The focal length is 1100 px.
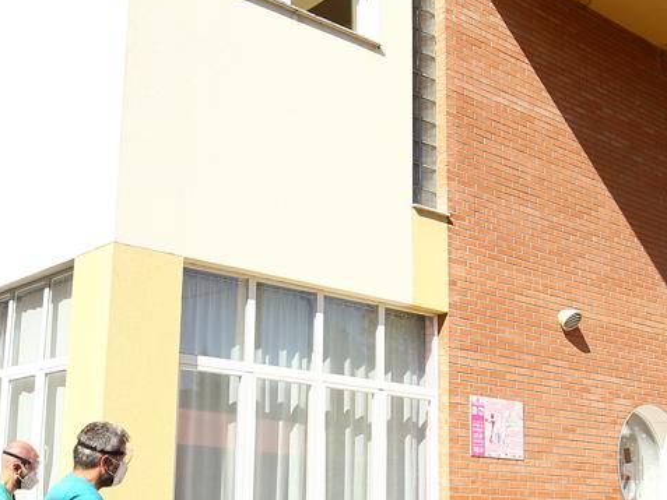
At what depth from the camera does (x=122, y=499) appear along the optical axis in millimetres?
7208

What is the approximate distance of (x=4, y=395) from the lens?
9028 millimetres

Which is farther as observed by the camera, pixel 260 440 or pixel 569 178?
pixel 569 178

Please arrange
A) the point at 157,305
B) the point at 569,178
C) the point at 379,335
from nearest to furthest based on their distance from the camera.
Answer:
the point at 157,305 → the point at 379,335 → the point at 569,178

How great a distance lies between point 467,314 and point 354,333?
3.93 feet

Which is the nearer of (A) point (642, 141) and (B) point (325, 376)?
(B) point (325, 376)

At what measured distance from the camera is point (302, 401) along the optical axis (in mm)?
8651

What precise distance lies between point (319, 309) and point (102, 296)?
78.4 inches

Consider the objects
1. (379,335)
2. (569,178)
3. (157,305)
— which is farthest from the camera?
(569,178)

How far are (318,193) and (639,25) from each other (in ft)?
18.4

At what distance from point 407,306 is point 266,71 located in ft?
7.54

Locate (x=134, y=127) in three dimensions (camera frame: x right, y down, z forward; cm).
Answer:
(-134, -84, 780)

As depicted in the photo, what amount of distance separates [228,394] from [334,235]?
1.61 meters

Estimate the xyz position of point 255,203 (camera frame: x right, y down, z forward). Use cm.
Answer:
(-57, -35, 843)

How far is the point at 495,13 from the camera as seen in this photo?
432 inches

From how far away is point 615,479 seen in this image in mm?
10717

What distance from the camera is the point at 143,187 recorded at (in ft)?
25.5

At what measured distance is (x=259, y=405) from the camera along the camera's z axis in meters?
8.34

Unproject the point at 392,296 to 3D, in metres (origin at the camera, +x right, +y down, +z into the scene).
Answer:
(0.50, 0.40, 9.24)

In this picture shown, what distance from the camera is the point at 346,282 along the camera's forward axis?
8.92 m

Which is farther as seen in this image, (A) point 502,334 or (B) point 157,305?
(A) point 502,334

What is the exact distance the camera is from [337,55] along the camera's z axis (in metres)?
9.36

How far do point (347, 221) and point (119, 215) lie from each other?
6.98 ft
